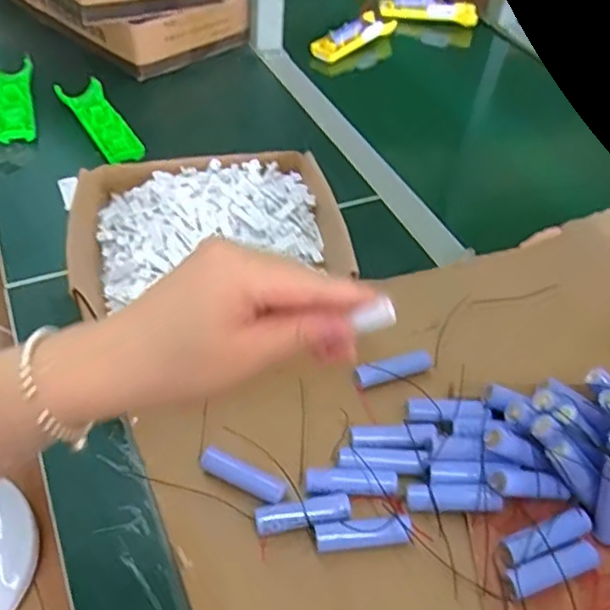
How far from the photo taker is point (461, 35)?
1110mm

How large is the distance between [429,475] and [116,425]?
0.244 meters

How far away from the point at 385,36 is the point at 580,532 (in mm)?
845

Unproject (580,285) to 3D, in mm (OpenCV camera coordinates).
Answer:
(276, -19, 636)

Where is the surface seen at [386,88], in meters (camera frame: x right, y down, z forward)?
(0.148, -0.392, 1.165)

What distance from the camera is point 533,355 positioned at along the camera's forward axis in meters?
0.573

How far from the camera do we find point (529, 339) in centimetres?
58.1

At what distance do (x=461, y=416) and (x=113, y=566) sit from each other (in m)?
0.270

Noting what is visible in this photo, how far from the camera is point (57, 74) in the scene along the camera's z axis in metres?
0.827

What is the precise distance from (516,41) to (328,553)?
1.015 meters

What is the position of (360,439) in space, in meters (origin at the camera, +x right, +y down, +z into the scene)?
(0.042, 0.101, 0.474)

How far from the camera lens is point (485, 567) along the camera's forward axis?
415mm

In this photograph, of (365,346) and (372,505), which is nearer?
(372,505)

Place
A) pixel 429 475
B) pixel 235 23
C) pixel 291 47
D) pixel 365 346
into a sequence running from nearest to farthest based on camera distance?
pixel 429 475 → pixel 365 346 → pixel 235 23 → pixel 291 47

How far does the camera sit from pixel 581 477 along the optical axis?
417mm

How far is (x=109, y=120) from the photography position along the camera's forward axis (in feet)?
2.540

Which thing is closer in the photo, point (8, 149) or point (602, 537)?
point (602, 537)

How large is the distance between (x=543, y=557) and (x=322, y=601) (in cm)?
14.6

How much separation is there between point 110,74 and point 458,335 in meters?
0.579

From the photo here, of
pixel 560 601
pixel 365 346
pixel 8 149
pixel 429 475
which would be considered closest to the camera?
pixel 560 601

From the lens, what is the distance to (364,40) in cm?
100.0

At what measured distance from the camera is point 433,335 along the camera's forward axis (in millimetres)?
576
